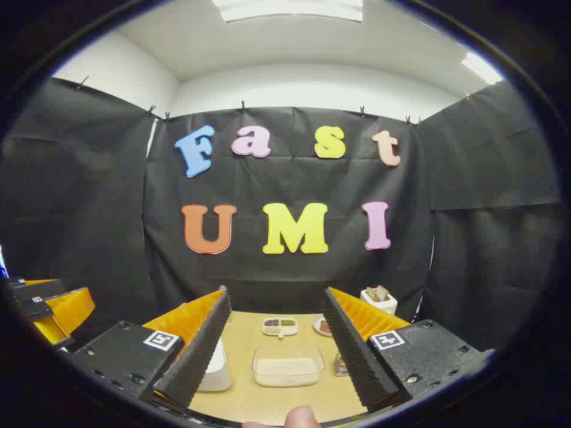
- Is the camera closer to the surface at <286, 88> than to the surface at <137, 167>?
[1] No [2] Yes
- [1] No
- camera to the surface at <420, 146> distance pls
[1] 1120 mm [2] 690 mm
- [1] 1120 mm
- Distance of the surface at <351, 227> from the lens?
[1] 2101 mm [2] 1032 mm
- [2] 1032 mm
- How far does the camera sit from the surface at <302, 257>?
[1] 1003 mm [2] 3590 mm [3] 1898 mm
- [1] 1003 mm
